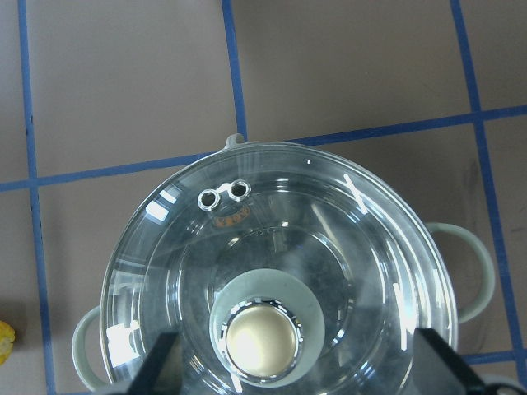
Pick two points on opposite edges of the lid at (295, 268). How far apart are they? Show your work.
Physical size: about 23.4 cm
Edges: (108, 268), (444, 268)
Size in pixels = 444 - 108 = 336 px
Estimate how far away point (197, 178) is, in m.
0.278
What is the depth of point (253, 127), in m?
0.407
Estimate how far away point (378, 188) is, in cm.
25.8
